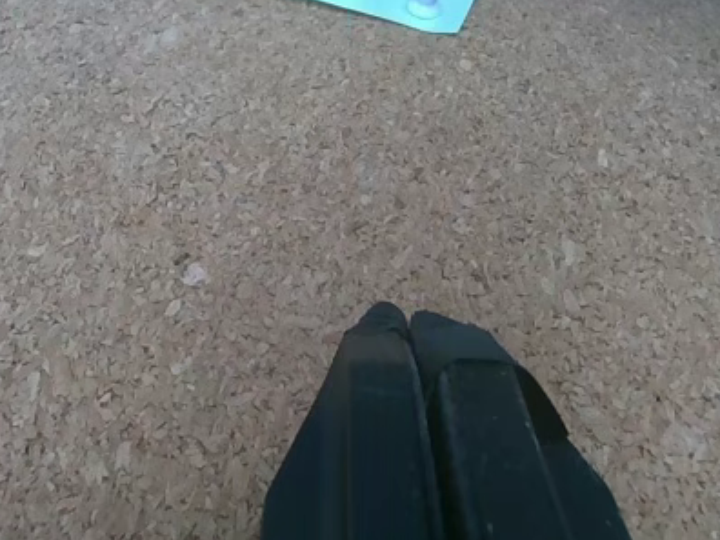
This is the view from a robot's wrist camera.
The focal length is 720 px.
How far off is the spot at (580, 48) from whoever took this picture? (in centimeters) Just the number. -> 15.6
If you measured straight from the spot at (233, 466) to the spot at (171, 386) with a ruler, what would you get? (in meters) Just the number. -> 0.016
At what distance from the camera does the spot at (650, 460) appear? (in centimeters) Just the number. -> 9.7
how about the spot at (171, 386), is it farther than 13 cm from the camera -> No.
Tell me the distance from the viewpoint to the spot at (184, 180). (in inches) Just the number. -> 5.0
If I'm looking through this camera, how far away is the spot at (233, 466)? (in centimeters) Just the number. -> 9.5
